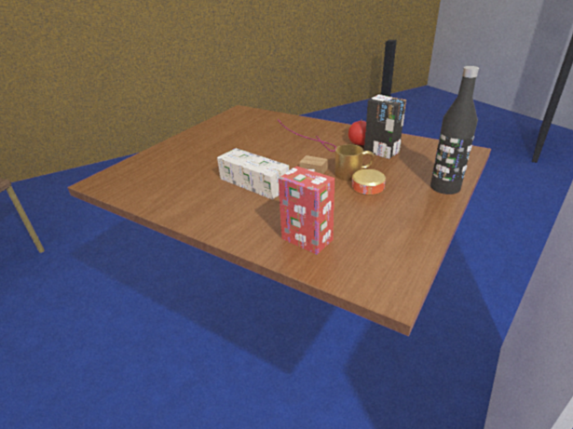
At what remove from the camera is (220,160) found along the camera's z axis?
106.5 centimetres

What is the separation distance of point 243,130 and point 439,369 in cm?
117.8

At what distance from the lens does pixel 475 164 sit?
1.110 meters

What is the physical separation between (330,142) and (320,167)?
0.767ft

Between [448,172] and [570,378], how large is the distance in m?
0.516

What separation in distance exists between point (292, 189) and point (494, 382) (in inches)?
47.34

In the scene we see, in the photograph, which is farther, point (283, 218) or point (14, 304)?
point (14, 304)

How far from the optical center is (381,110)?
110.8cm

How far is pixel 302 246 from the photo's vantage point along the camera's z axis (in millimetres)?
826

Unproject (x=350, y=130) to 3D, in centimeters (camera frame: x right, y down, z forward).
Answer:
(20.4, -26.6, 122.4)

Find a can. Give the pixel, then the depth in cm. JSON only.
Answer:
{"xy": [368, 181], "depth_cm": 98.4}

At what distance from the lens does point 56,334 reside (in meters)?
1.714

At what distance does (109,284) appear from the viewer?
196.8cm

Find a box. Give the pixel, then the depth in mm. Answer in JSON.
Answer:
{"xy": [252, 172], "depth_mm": 1002}

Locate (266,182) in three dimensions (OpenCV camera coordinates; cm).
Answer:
(-5.2, -8.1, 98.5)

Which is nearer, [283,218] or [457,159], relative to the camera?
[283,218]

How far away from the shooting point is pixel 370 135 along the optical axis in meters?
1.171

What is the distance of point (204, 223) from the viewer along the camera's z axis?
924mm

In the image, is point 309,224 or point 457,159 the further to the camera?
point 457,159

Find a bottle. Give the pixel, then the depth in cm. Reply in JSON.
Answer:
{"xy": [456, 138], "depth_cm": 90.0}
